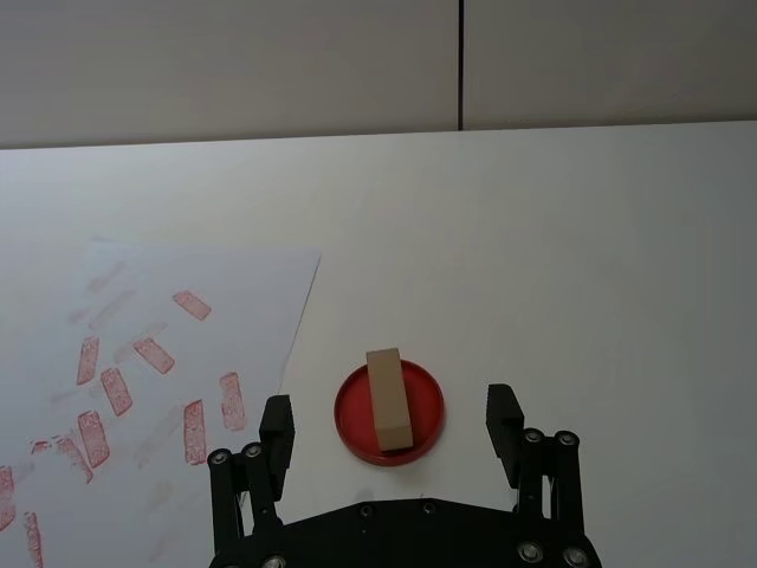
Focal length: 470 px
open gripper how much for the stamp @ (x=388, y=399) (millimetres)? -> 17 millimetres
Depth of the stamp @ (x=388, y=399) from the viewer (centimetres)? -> 23.8 centimetres
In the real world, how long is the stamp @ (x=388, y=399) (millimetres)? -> 53 millimetres
